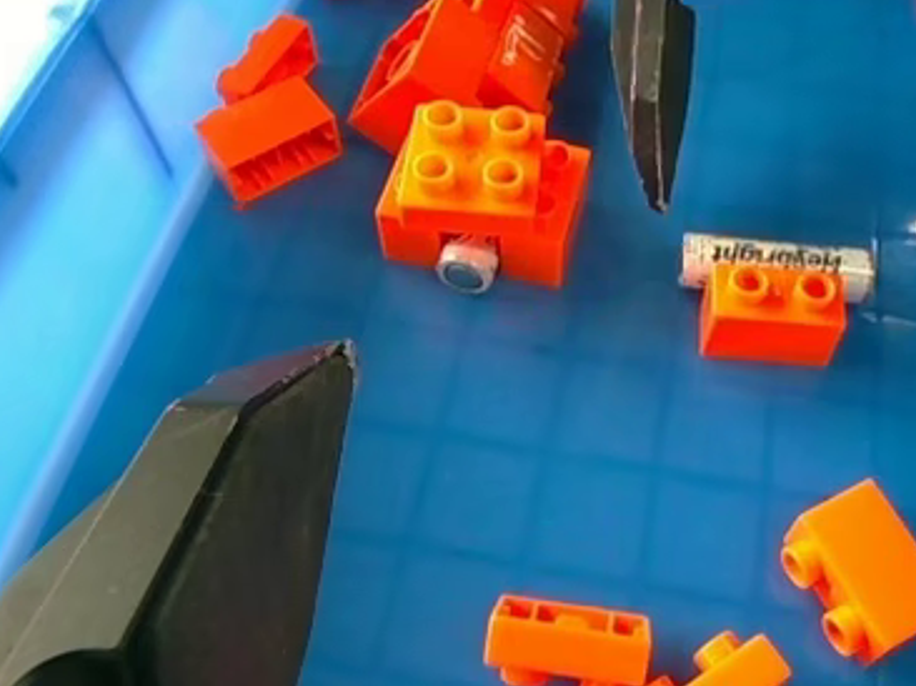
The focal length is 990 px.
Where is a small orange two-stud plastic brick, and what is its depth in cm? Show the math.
Pixel: (539, 639)
Edges: (486, 636), (649, 661)
Size in pixels = √((649 − 486)² + (661 − 636)²) = 165 px
Real size ≈ 3.0 cm
Depth = focal length × real size / size in pixels = 990 × 3.0 / 165 = 18.0 cm
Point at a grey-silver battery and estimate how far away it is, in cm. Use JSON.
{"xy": [699, 249], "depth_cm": 23.0}
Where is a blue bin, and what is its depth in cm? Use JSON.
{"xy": [549, 444], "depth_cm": 21.6}
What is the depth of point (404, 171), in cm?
21.3
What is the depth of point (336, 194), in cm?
24.7
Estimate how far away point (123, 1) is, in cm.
20.7
